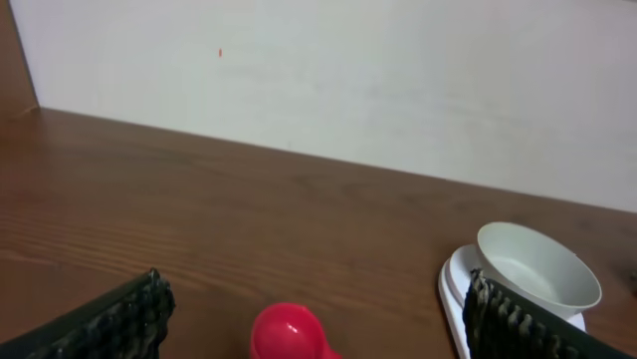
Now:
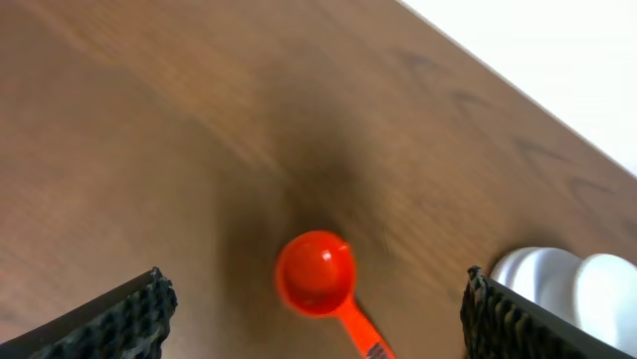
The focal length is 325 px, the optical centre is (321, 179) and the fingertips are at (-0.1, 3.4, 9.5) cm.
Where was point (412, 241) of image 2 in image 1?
[363, 294]
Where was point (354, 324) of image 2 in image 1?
out of view
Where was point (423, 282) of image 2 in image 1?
[385, 319]
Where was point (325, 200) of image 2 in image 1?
[276, 291]
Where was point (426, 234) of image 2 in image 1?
[372, 284]
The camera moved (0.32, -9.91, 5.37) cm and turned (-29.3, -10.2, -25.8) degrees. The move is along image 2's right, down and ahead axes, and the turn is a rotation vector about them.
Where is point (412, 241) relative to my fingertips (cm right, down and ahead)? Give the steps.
In image 1: (363, 294)
Lens distortion: small
Without the rotation = (363, 294) rotated by (29.3, 10.2, 25.8) degrees = (402, 148)
Parallax in y = 148 - 241 = -93 px
Pixels from centre = 148 - 179 = -31 px
Depth = (focal length * move down - pixels from centre * move ahead) / parallax = (325 * (-9.91) - (-31) * 5.37) / (-93) = (-3220.75 - (-166.47)) / (-93) = -3054.28 / (-93) = 32.8 cm
Right of the camera = (x - centre x) * depth / focal length = (412 - 321) * 32.8 / 325 = 9.2 cm
Down from the camera = (y - centre y) * depth / focal length = (241 - 179) * 32.8 / 325 = 6.3 cm
From the fingertips = (right, down, depth) - fingertips = (9.2, 6.3, 32.8) - (-0.1, 3.4, 9.5) = (9.3, 2.9, 23.3) cm
Would the fingertips close on that exact spot? no
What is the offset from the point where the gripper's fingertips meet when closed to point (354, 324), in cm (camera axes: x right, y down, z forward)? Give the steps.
In image 1: out of view, so can't triangulate
Estimated depth: about 25.7 cm
Right of the camera = (x - centre x) * depth / focal length = (354 - 321) * 25.7 / 325 = 2.6 cm
Down from the camera = (y - centre y) * depth / focal length = (324 - 179) * 25.7 / 325 = 11.5 cm
From the fingertips = (right, down, depth) - fingertips = (2.6, 11.5, 25.7) - (-0.1, 3.4, 9.5) = (2.7, 8.1, 16.2) cm
Would the fingertips close on that exact spot? no
